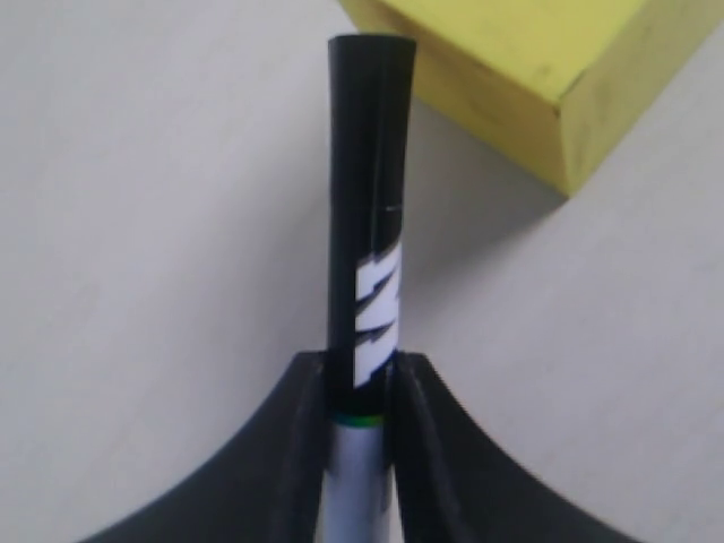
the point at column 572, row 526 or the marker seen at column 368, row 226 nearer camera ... The point at column 572, row 526.
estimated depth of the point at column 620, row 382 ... 12.4 cm.
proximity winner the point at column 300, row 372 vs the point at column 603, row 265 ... The point at column 300, row 372.
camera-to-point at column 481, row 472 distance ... 7.4 cm.
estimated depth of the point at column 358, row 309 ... 9.1 cm.
